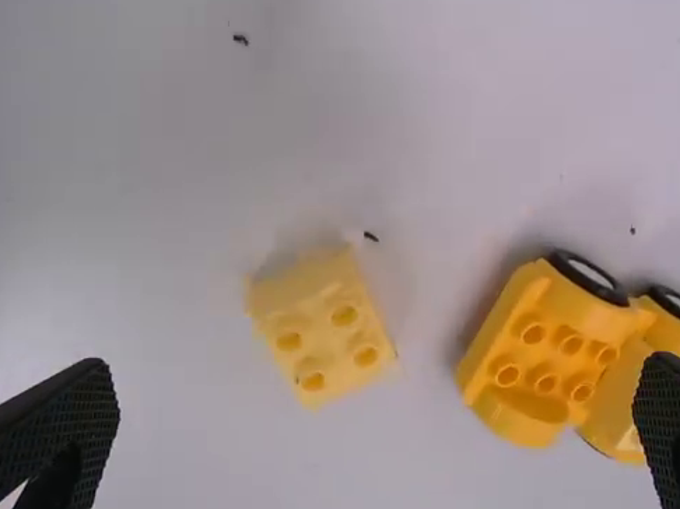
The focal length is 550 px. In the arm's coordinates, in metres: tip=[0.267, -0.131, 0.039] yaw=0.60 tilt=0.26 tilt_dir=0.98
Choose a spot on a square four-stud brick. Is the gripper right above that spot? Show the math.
Square four-stud brick: at (325, 327)
Spot straight below the gripper: (318, 222)
Offset right in the image: about -0.002 m
Offset up in the image: about -0.021 m
Image right, in the arm's axes = (cos(yaw), sin(yaw)) = (cos(0.60), sin(0.60)) = (0.825, 0.565)
Image up, in the arm's axes = (-sin(yaw), cos(yaw)) = (-0.565, 0.825)
Move = offset right * image right + offset up * image up = -0.002 * (0.825, 0.565) + (-0.021) * (-0.565, 0.825) = (0.010, -0.018) m
New position = tip + move = (0.267, -0.131) + (0.010, -0.018) = (0.277, -0.149) m
Length of the move = sqrt(0.010^2 + (-0.018)^2) = 0.021 m
Lined up (within 0.02 m)? 0.021 >= 0.02, so no
